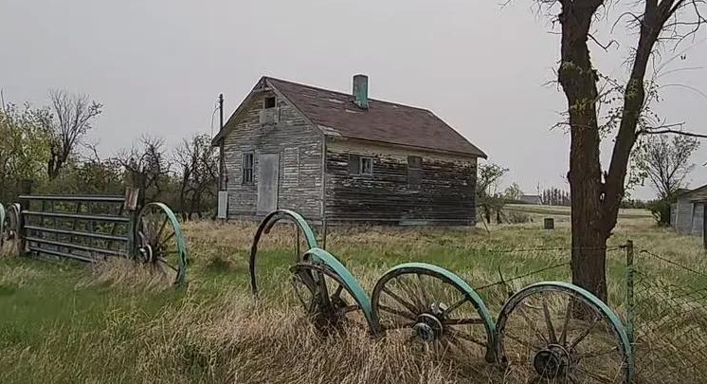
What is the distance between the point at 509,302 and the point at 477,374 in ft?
1.81

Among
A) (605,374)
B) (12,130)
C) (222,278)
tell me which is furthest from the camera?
(12,130)

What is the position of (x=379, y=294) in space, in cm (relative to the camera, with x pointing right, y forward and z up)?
(19, 448, -74)

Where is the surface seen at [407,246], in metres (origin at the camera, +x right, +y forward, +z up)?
(1.22, 13.94, -1.24)

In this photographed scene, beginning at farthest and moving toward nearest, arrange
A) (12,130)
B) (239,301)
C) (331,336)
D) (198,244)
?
(12,130), (198,244), (239,301), (331,336)

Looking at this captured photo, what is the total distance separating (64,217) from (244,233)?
7.04 meters

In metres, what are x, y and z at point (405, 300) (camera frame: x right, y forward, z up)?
(0.39, 4.59, -0.80)

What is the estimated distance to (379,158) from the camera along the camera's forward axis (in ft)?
66.6

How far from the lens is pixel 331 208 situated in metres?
18.8

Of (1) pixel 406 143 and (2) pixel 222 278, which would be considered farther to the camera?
(1) pixel 406 143

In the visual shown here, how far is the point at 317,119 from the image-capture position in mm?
19148

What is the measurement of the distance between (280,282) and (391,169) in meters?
14.0

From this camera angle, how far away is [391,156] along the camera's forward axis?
20676mm

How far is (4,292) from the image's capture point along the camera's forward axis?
7202mm

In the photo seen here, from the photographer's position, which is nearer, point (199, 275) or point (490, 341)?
point (490, 341)

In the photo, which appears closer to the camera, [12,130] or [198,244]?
[198,244]

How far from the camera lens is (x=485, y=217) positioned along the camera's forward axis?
32479 millimetres

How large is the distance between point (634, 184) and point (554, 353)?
92.9 inches

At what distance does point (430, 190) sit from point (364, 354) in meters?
18.2

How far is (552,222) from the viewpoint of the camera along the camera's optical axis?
2588cm

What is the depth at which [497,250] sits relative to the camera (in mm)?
12573

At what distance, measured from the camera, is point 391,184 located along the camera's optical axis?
67.8 feet

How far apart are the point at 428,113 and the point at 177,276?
787 inches
